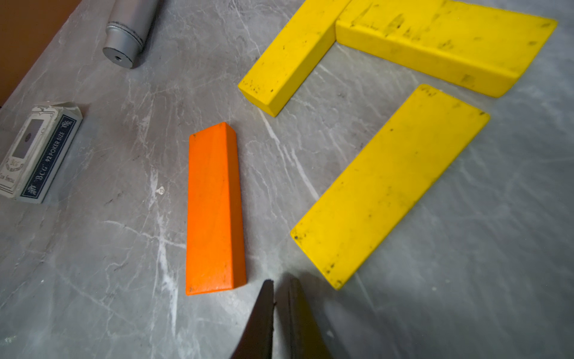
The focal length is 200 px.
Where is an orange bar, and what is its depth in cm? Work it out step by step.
Pixel: (214, 211)
Endpoints: (205, 129), (216, 291)
Apparent size = √((216 − 205)² + (291 − 129)²) = 162 px
True size ≈ 8.9 cm
Depth = focal length × true size ÷ apparent size = 200 × 8.9 ÷ 162 = 11.0 cm
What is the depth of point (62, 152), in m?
0.206
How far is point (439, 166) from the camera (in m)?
0.082
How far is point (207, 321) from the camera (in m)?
0.109
